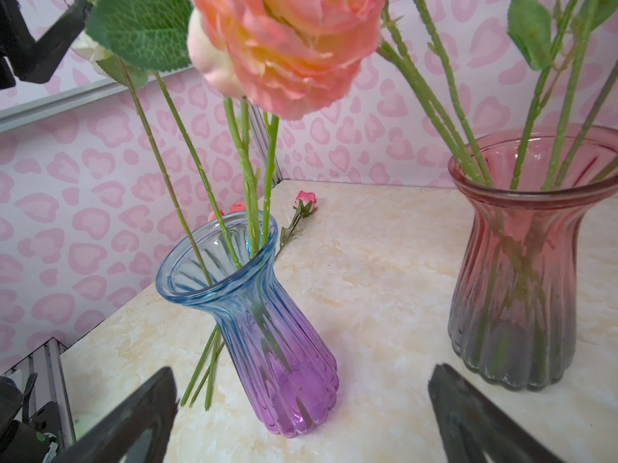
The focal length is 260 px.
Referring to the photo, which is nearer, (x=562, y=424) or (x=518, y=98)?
(x=562, y=424)

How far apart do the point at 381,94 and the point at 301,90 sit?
567mm

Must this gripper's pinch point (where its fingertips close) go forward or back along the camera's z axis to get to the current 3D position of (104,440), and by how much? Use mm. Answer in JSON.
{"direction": "back", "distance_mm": 34}

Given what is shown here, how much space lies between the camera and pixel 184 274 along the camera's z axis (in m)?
0.22

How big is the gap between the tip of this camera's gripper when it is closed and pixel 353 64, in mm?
110

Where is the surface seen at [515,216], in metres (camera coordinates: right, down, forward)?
(0.134, -0.009, 0.172)

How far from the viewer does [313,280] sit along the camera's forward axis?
47.0 centimetres

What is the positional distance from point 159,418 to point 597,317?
0.42m

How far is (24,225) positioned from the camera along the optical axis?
518mm

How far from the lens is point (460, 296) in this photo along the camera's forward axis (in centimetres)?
26.1

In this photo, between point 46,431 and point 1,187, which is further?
point 1,187

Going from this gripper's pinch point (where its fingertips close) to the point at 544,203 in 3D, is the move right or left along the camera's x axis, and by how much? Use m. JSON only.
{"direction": "right", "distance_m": 0.136}

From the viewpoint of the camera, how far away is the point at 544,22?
189 millimetres

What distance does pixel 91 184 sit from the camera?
586 millimetres

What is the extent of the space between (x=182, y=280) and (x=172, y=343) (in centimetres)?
31.5

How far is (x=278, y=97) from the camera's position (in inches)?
3.69

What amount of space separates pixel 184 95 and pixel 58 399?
680 millimetres

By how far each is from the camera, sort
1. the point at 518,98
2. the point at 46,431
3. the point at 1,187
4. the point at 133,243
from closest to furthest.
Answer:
the point at 46,431 → the point at 518,98 → the point at 1,187 → the point at 133,243

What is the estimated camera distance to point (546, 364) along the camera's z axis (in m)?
0.23

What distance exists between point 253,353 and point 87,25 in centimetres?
21.5

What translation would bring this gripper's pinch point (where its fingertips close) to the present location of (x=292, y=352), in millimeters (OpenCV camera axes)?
(-13, 53, 143)

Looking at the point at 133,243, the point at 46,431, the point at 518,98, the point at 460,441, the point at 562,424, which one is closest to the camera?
the point at 460,441

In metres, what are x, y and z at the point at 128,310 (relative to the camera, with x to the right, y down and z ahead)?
(-0.408, 0.165, 0.572)

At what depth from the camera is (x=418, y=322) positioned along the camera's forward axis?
1.143 feet

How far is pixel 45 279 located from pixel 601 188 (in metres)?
0.85

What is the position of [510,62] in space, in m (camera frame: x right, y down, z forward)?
(0.327, -0.256, 0.432)
